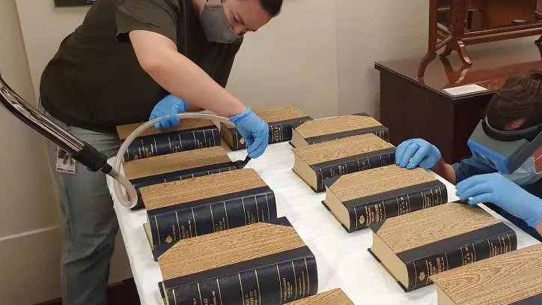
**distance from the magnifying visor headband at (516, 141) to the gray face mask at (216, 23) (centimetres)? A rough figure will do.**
84 cm.

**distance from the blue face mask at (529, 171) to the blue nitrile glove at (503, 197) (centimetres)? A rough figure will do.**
17 cm.

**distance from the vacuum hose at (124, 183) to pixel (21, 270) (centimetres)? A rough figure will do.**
114 cm.

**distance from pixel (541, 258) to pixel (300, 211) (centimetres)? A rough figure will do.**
55 cm.

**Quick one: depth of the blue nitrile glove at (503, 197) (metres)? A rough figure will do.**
1.57 m.

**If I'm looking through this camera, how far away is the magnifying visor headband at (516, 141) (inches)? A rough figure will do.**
64 in.

